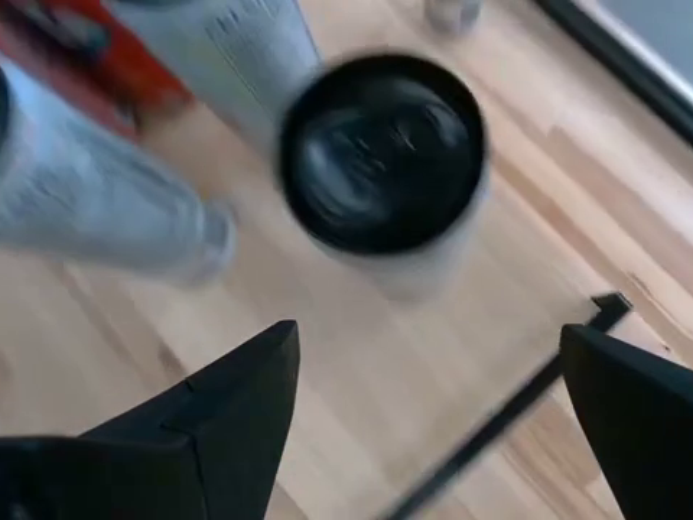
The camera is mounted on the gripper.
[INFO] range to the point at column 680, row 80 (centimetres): 38.4
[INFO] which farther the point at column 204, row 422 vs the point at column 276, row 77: point at column 276, row 77
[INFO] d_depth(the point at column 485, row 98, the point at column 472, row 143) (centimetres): 30.6
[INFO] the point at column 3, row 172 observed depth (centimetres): 13.7
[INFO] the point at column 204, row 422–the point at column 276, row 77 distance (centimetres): 14.8
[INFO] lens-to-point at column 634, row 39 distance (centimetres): 39.6
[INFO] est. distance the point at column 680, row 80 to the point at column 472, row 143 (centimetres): 40.1
